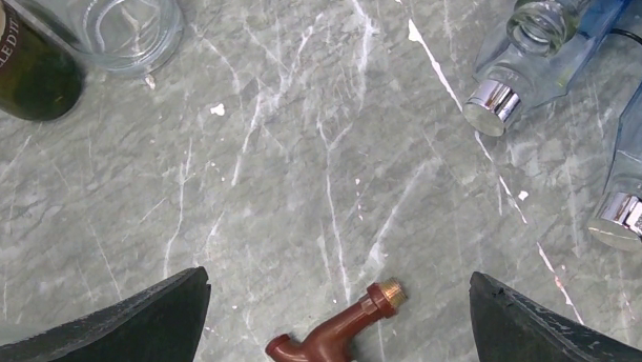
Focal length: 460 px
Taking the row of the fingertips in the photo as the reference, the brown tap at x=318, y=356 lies below it.
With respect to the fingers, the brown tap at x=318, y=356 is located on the left.
